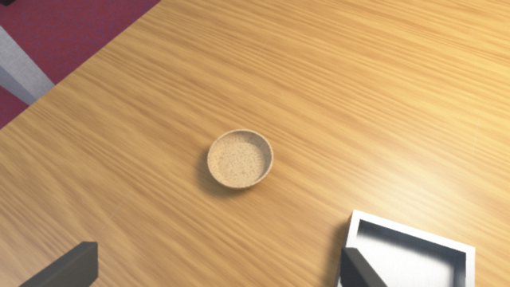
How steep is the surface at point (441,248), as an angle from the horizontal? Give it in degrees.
87
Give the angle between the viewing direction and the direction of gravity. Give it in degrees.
31
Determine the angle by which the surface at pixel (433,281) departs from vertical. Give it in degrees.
90
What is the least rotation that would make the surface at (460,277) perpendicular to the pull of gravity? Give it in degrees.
90
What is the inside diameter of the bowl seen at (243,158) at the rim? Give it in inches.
3
